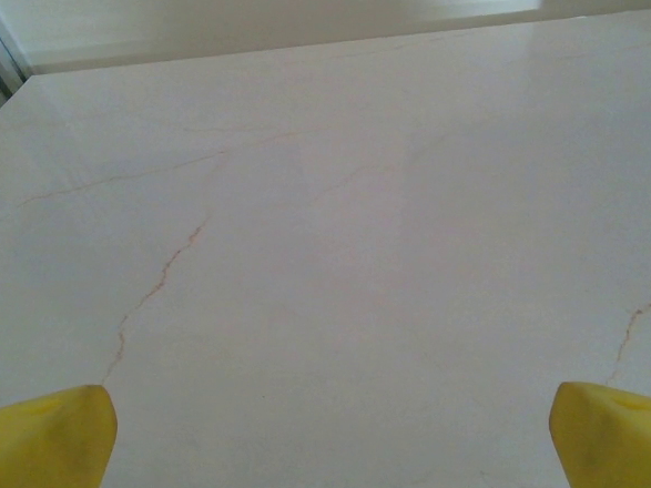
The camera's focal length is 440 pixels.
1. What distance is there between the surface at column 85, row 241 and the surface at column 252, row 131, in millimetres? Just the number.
127
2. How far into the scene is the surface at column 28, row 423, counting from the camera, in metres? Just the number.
0.073
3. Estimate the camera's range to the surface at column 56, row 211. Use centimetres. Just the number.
26.5
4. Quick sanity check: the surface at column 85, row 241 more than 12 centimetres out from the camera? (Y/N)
Y
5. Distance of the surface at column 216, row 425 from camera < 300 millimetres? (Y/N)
Y
